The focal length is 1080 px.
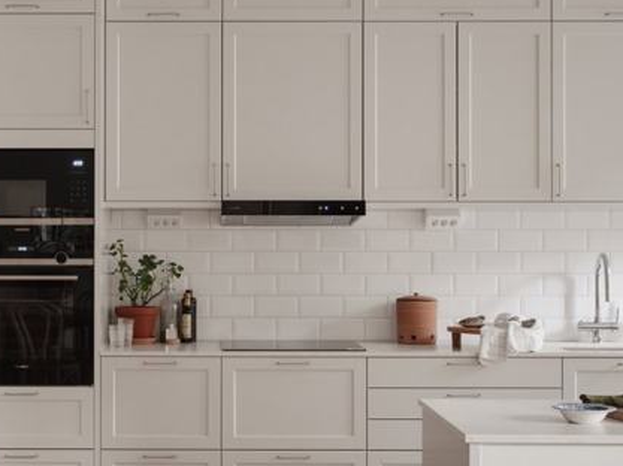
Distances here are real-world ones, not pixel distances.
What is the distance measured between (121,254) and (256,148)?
2.86ft

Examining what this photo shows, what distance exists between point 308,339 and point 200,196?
0.98 metres

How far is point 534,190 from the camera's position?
16.8 feet

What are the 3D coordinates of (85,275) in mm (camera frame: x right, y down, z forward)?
(-990, 187, 4662)

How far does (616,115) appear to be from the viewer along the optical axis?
17.0 feet

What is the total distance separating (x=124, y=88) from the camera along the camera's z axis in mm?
4822

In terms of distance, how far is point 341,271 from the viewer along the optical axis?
17.8 feet

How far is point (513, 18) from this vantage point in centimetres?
511

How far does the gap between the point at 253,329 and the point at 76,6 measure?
177 cm

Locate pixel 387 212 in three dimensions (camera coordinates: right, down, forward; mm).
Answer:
(366, -97, 5474)

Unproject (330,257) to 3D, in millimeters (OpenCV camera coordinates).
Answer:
(88, 124, 5411)

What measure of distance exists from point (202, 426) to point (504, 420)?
7.03 feet

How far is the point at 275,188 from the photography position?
495cm

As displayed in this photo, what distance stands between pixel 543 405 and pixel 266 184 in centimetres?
212

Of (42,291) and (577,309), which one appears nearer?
(42,291)

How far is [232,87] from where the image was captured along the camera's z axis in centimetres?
492

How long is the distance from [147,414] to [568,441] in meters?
2.46

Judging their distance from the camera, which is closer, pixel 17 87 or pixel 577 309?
pixel 17 87

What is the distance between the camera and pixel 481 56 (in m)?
5.10

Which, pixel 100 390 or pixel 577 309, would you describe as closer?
pixel 100 390

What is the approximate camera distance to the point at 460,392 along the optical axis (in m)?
4.90
